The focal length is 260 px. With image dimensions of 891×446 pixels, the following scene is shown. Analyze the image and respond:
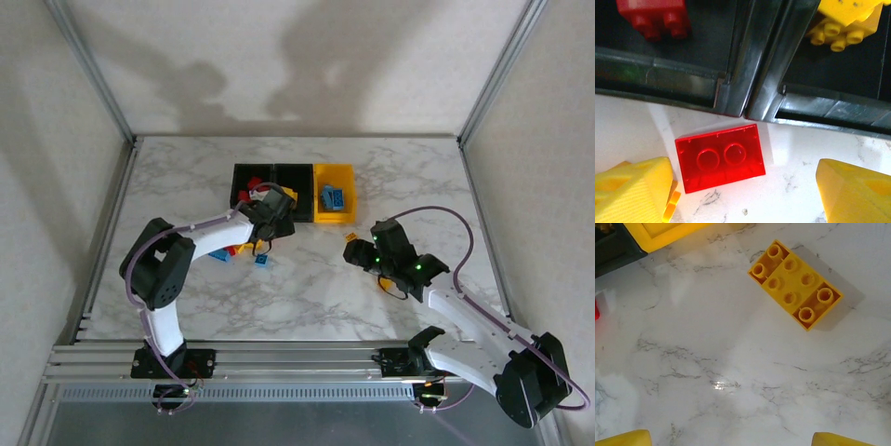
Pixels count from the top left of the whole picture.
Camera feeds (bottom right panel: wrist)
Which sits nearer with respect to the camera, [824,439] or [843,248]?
[824,439]

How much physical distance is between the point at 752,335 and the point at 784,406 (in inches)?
2.35

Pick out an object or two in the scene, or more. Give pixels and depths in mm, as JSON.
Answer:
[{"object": "long yellow lego", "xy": [796, 284], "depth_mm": 175}]

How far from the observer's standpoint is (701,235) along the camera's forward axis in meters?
0.239

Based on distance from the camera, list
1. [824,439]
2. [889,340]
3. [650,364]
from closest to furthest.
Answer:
1. [824,439]
2. [889,340]
3. [650,364]

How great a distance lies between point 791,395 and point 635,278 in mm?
201

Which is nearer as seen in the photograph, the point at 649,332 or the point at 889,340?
the point at 889,340

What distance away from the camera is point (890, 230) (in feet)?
0.568

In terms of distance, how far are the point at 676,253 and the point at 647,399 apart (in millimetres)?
146

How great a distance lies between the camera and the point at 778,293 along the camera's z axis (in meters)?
0.180

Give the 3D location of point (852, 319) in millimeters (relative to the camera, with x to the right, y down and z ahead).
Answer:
(73, -10, 177)

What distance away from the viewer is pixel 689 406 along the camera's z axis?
225 mm

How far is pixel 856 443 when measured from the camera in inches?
3.18

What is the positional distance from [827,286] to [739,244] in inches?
3.50

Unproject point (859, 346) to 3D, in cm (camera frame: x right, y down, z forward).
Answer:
(7.7, 0.8, 17.3)

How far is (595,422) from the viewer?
0.278 metres

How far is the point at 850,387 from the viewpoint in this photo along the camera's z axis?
172 millimetres

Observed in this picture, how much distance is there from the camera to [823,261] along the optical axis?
0.189 m
